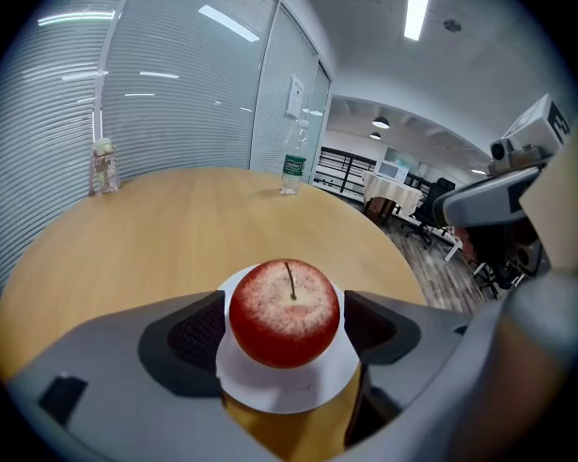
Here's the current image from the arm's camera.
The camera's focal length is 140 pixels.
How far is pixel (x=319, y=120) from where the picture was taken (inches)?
Around 87.0 in.
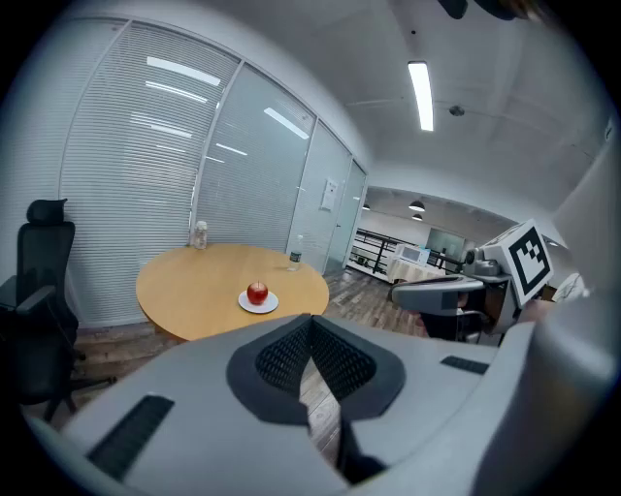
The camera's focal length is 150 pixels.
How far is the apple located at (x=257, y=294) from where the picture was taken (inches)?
Around 19.1 in.
